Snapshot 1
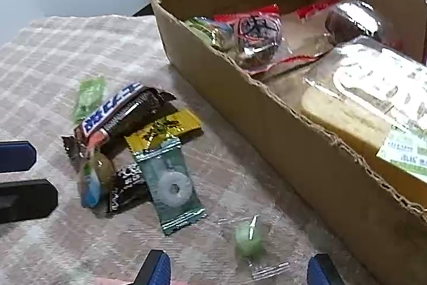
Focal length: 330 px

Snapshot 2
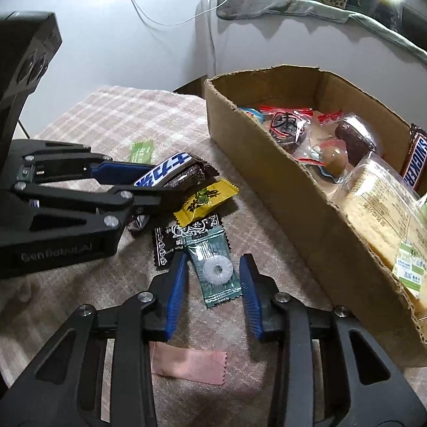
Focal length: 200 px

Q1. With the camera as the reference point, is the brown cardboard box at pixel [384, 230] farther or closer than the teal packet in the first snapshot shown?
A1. closer

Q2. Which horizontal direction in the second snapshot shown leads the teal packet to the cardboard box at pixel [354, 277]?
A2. right

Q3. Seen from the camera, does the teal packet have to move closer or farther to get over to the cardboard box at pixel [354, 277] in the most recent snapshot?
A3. closer

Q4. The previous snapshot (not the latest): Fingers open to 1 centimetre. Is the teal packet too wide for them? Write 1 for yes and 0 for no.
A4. 1

